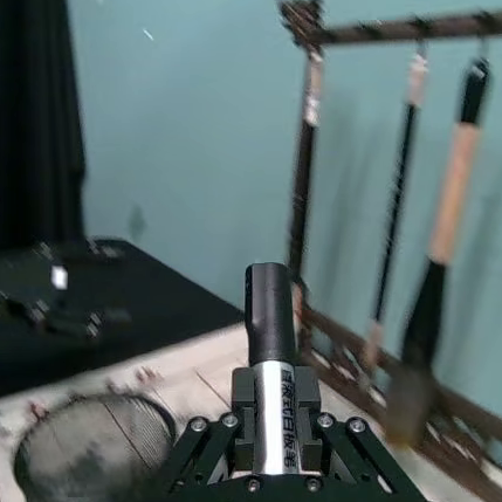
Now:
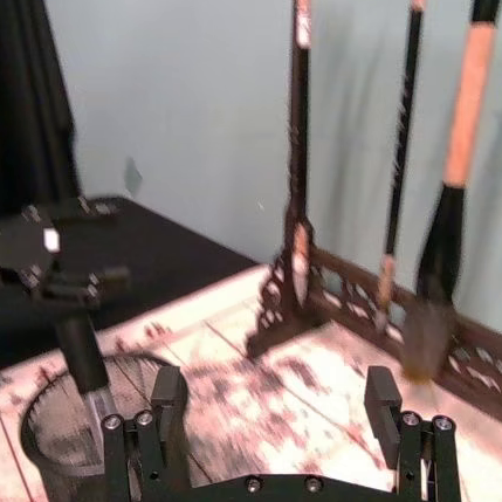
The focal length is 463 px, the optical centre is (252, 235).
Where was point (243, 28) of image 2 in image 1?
[257, 99]
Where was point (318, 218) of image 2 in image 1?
[314, 280]
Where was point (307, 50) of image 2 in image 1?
[314, 128]
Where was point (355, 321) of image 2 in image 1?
[340, 382]
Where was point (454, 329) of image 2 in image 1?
[433, 396]
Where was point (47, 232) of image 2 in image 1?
[55, 269]
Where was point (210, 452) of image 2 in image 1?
hidden
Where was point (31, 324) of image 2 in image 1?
[24, 358]
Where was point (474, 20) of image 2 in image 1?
[460, 121]
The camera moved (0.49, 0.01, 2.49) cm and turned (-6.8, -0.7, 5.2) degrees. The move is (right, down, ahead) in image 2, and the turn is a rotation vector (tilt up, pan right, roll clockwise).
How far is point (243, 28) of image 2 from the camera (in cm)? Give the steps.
Match in image 1: (257, 99)
Lens distortion: small
Corrected for the turn = (257, 99) rotated by (6.8, 0.7, -5.2) degrees = (248, 37)
Shift in y = 37 − 28 = 9 px, too small to triangulate
Depth by eye ≈ 53.2 cm
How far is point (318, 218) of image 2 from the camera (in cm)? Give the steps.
Match in image 1: (314, 280)
Lens distortion: small
Corrected for the turn = (314, 280) rotated by (6.8, 0.7, -5.2) degrees = (321, 219)
Shift in x = 321 − 318 = 3 px, too small to triangulate
Depth by eye ≈ 52.4 cm
